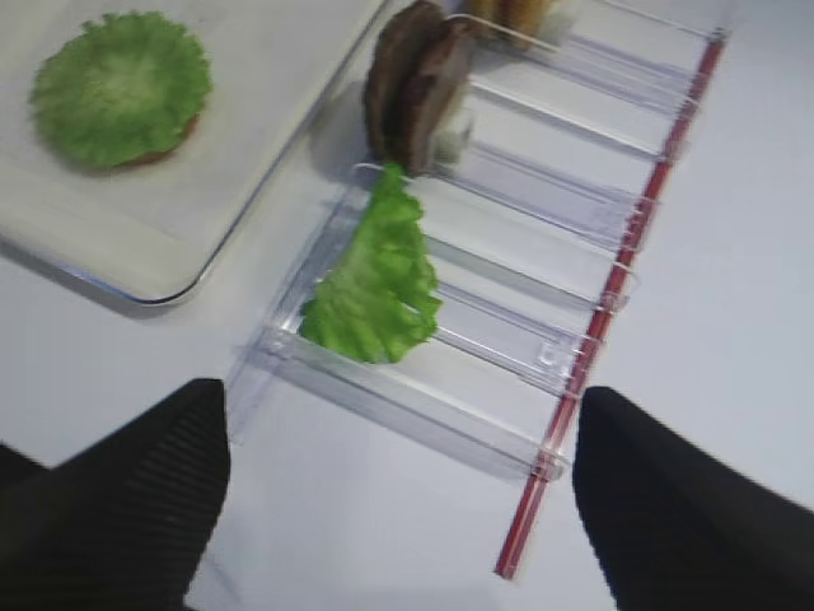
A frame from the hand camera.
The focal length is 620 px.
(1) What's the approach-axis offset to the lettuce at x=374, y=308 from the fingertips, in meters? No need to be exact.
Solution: Approximately 0.19 m.
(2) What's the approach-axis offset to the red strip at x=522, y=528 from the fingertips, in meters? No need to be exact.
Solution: Approximately 0.15 m.
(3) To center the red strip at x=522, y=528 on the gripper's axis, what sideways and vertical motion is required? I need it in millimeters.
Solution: Shift 60 mm right and 171 mm down.
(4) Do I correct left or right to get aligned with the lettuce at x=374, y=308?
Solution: That's left.
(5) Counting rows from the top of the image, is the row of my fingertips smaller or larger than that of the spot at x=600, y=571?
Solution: The row number is smaller for the fingertips.
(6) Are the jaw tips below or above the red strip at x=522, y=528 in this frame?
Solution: The jaw tips appear above the red strip at x=522, y=528 in the frame.
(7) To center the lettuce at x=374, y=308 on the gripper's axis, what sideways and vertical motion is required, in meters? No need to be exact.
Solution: It's 0.02 m left and 0.06 m down.
